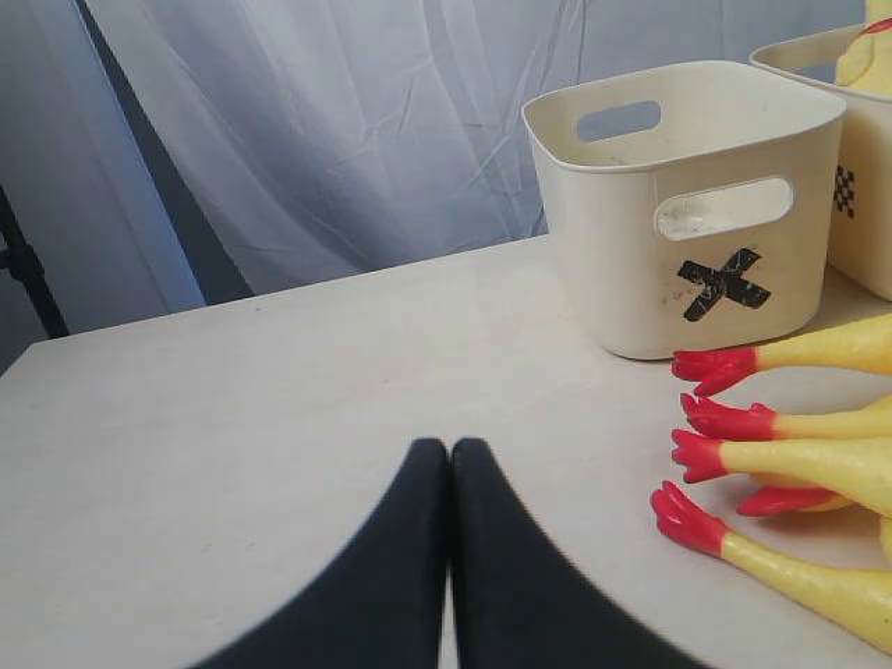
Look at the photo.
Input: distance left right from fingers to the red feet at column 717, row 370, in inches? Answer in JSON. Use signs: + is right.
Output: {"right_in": 5.1}
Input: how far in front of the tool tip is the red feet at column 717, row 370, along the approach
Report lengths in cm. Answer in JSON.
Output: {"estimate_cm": 19.7}
